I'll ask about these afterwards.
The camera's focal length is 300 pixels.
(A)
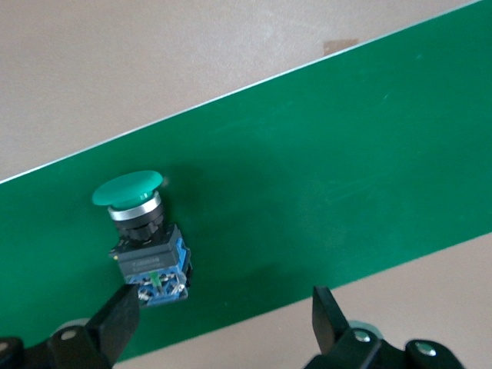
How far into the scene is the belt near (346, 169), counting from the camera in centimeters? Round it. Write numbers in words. nineteen centimetres
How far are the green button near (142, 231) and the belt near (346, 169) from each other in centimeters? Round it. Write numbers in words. thirteen centimetres
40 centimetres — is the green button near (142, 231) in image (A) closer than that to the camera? yes
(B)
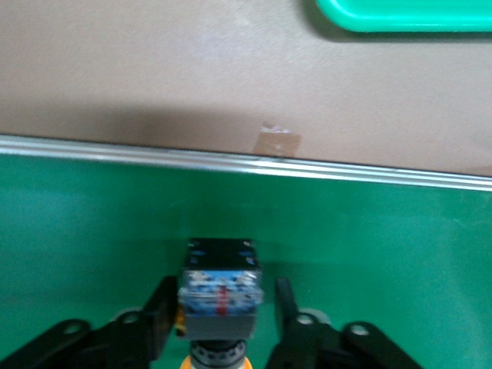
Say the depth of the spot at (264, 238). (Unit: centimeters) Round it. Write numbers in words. fifteen centimetres
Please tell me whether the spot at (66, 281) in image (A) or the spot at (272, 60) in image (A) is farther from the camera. the spot at (272, 60) in image (A)
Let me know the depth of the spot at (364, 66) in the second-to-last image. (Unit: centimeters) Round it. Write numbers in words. eighteen centimetres
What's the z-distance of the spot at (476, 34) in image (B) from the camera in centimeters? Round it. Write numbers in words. nineteen centimetres
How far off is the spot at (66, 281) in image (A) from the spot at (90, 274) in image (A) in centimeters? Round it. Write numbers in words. two centimetres
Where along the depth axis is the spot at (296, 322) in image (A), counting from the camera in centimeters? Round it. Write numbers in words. thirty centimetres
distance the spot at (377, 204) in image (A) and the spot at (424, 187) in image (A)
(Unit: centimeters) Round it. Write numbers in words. three centimetres
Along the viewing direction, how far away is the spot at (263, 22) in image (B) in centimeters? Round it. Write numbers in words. eighteen centimetres
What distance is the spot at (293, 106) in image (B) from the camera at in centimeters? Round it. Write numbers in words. twenty centimetres
